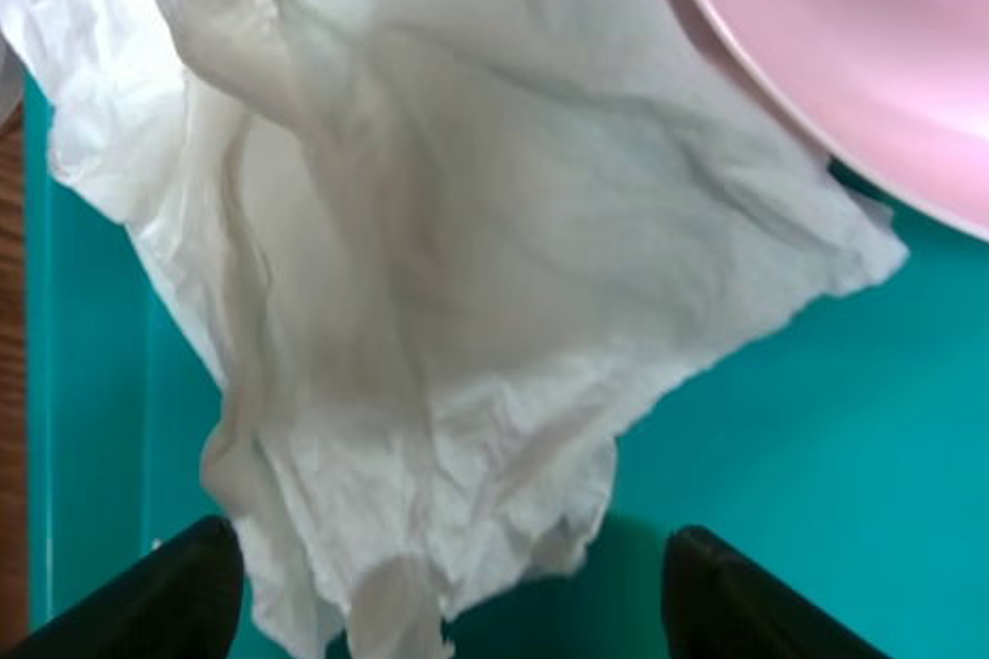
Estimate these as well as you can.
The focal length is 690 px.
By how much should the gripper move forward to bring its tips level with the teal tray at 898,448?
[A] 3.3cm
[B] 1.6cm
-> [A]
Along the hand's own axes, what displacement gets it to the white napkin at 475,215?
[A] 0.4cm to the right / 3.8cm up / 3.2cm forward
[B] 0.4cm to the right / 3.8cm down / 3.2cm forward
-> [A]
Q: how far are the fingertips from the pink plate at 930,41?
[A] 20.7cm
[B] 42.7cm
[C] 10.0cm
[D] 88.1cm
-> [C]
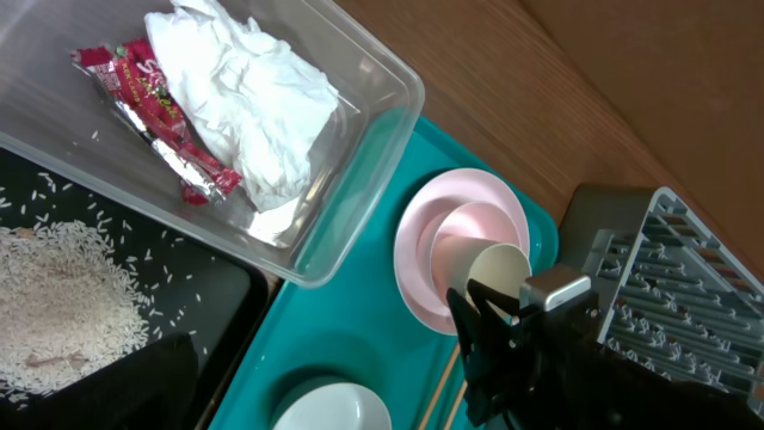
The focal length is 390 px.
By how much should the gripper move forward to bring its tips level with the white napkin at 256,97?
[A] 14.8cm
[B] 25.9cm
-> [B]
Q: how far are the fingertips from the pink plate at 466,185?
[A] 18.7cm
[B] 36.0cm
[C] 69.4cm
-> [B]
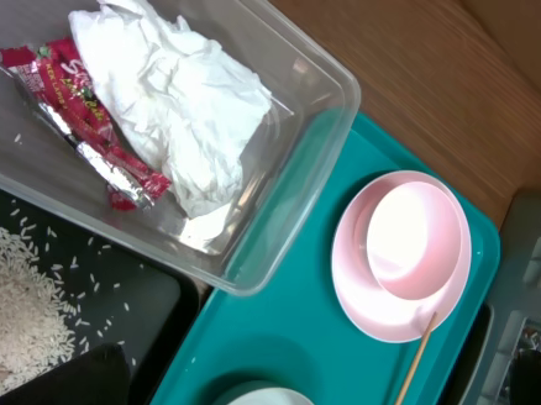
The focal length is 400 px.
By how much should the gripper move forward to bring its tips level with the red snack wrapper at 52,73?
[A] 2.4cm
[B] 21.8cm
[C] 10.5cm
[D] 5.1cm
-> [B]
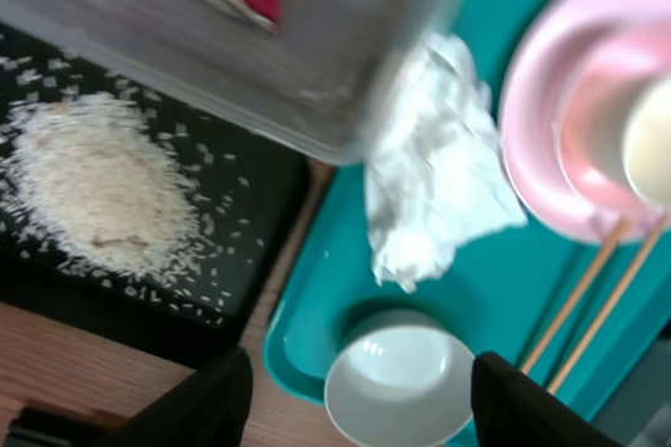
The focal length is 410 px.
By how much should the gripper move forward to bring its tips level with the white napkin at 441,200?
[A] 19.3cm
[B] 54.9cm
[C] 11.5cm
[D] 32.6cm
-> [A]
